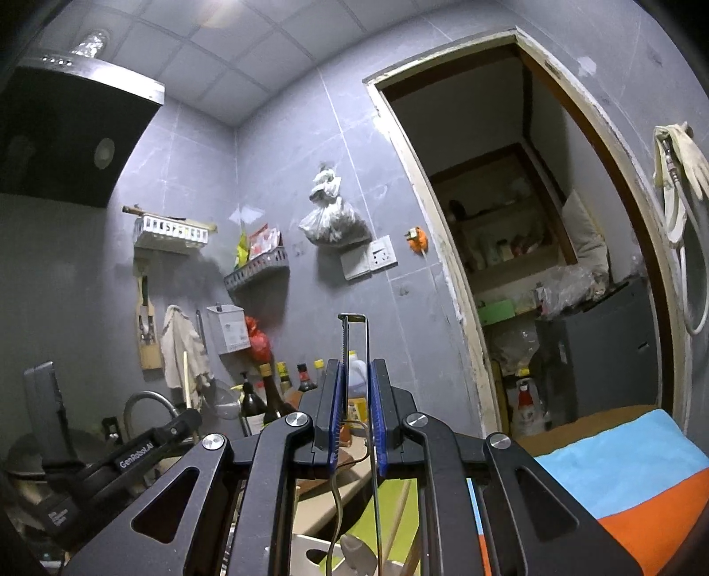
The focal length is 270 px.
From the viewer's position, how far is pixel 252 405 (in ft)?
2.495

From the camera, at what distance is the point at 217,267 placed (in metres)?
0.956

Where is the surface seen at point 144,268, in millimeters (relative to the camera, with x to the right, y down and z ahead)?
(-659, -86, 678)

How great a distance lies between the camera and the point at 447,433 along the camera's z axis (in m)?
0.070

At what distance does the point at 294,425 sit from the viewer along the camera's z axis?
0.076 meters

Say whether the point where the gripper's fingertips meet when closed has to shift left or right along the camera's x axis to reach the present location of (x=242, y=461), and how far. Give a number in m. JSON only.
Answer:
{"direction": "left", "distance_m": 0.032}

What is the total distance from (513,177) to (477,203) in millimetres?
387

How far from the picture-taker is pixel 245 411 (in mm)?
755

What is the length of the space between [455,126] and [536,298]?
128.0 cm

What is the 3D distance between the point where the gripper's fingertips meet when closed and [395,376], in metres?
0.672

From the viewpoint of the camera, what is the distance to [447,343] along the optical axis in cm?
69.9

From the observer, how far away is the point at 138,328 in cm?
61.1

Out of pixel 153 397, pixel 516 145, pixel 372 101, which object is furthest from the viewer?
pixel 516 145

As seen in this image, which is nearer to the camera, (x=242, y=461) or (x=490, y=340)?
(x=242, y=461)

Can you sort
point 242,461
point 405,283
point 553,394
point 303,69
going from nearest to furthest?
1. point 242,461
2. point 405,283
3. point 303,69
4. point 553,394

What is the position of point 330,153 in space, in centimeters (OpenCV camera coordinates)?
(-7.8, -52.5, 90.7)

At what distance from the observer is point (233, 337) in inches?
33.53

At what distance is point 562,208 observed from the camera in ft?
4.213

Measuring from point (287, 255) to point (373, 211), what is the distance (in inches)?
14.05

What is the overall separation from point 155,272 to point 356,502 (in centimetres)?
85.4

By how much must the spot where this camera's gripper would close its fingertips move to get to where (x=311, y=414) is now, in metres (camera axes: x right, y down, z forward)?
(-0.015, 0.004, -0.043)

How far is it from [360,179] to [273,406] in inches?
29.92

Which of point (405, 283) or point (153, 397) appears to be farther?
point (405, 283)

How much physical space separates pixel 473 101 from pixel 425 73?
0.612m

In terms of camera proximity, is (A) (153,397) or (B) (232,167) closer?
(A) (153,397)

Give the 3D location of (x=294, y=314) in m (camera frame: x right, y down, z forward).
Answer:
(-0.202, 0.066, 0.942)

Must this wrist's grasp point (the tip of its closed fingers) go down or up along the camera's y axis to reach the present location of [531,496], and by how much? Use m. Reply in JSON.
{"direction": "down", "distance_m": 0.017}
